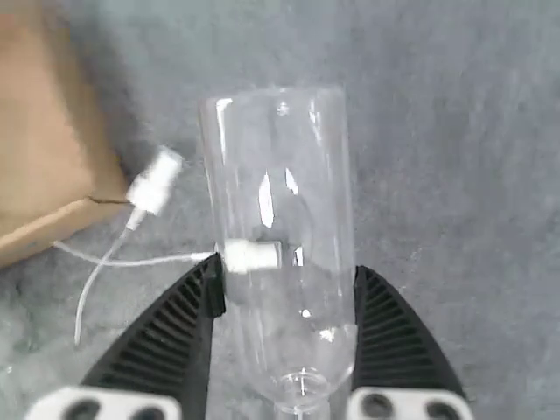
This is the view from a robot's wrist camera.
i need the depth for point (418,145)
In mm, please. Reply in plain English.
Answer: Approximately 265 mm.
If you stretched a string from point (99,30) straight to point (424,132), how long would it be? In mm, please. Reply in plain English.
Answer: ~248 mm
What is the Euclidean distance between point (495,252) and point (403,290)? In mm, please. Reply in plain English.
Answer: 63 mm
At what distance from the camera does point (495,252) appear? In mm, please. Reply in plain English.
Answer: Around 253 mm.
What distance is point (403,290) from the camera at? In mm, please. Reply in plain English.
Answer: The depth is 257 mm.
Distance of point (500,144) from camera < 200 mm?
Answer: No.
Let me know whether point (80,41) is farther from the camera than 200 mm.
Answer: Yes.
